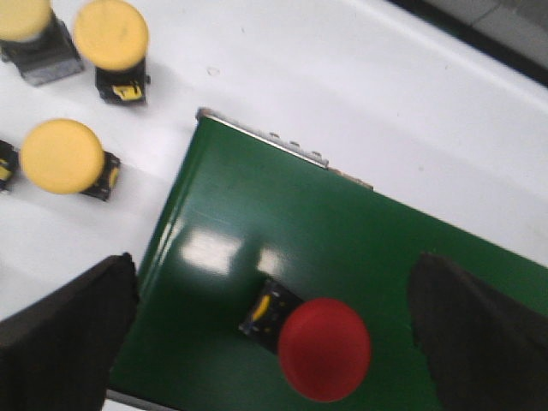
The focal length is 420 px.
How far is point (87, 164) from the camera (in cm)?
21.4
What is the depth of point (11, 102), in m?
0.275
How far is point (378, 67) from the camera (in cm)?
34.0
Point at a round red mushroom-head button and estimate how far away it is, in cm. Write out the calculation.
Position in the image: (324, 342)
Edges: (278, 349), (371, 349)
Span in the image = 371 - 278 = 93 px
Real span ≈ 4.3 cm
Depth = focal length · real span / span in the image = 420 · 4.3 / 93 = 19.4 cm
